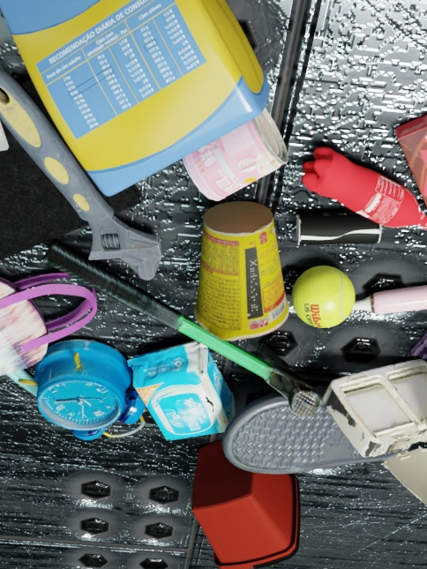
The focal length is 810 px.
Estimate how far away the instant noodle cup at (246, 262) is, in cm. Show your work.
Edges: (240, 200), (240, 340)
Physical span ≈ 14.0 cm
Apparent span = 340 - 200 = 140 px
Depth = focal length * physical span / apparent span = 810 * 14.0 / 140 = 81.0 cm
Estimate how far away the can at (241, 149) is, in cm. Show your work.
Edges: (194, 184), (280, 133)
Physical span ≈ 9.0 cm
Apparent span = sqrt((280 - 194)^2 + (184 - 133)^2) = 100 px
Depth = focal length * physical span / apparent span = 810 * 9.0 / 100 = 72.9 cm
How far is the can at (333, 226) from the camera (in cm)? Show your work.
Edges: (295, 229), (382, 227)
Physical span ≈ 8.6 cm
Apparent span = sqrt((382 - 295)^2 + (229 - 227)^2) = 87 px
Depth = focal length * physical span / apparent span = 810 * 8.6 / 87 = 80.1 cm
